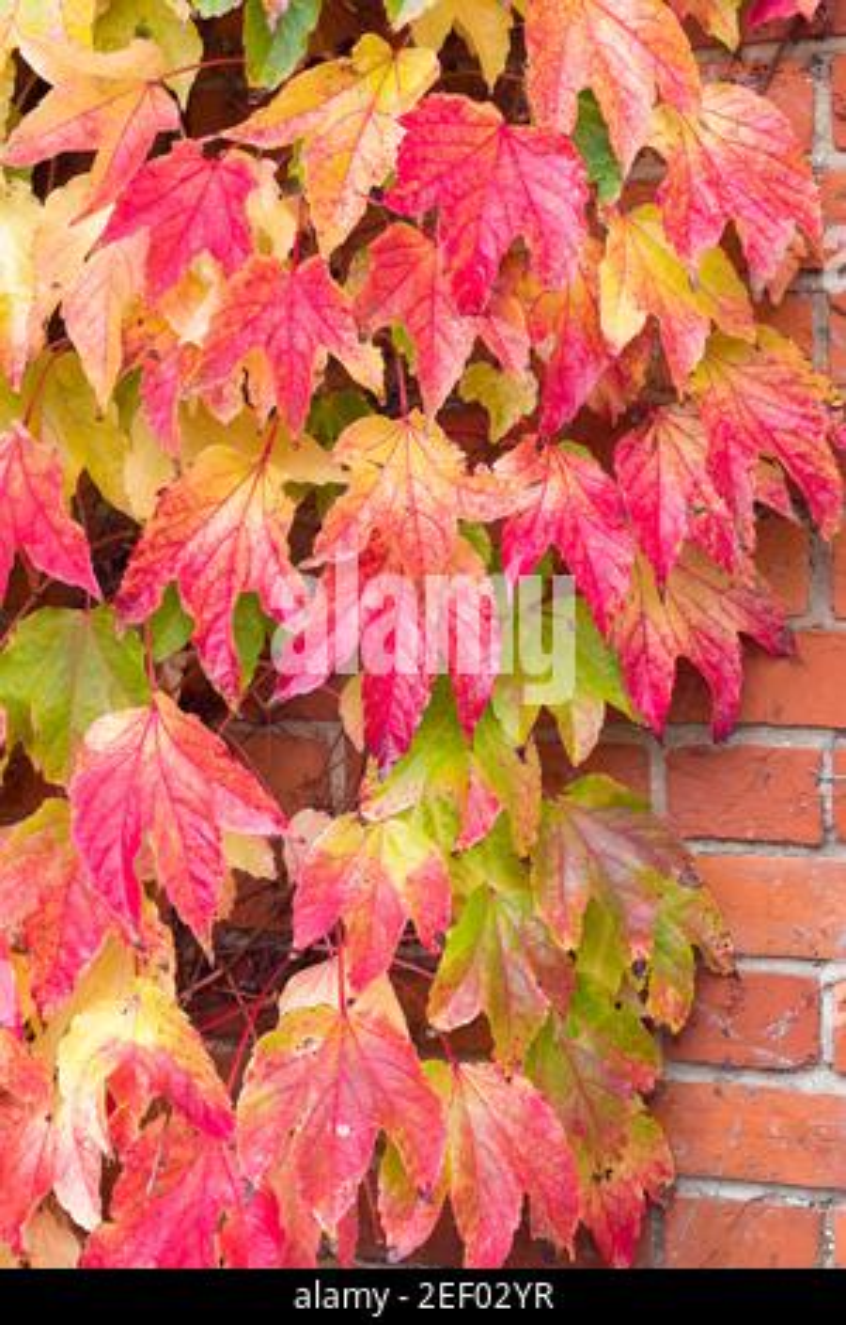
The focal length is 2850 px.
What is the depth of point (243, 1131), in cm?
168.6
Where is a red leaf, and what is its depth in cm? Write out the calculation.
Location: (218, 553)
Edges: (210, 678), (241, 452)
Size in pixels = √((241 − 210)² + (678 − 452)²) = 228 px
True size ≈ 13.4 cm
Depth = focal length × true size / size in pixels = 2850 × 13.4 / 228 = 167.5 cm
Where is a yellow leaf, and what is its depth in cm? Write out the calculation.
Location: (345, 128)
Edges: (320, 246), (387, 46)
Size in pixels = √((387 − 320)² + (246 − 46)²) = 211 px
True size ≈ 12.1 cm
Depth = focal length × true size / size in pixels = 2850 × 12.1 / 211 = 163.4 cm
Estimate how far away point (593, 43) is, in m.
1.616
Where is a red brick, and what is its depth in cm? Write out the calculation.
Location: (740, 1236)
Edges: (666, 1233), (819, 1236)
Size in pixels = √((819 − 666)² + (1236 − 1233)²) = 153 px
True size ≈ 10.2 cm
Depth = focal length × true size / size in pixels = 2850 × 10.2 / 153 = 190.0 cm
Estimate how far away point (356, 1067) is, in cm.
168.1
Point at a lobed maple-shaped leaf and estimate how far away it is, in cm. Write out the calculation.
Location: (604, 1114)
Edges: (582, 985), (630, 1264)
Size in pixels = √((630 − 582)² + (1264 − 985)²) = 283 px
True size ≈ 18.5 cm
Depth = focal length × true size / size in pixels = 2850 × 18.5 / 283 = 186.3 cm
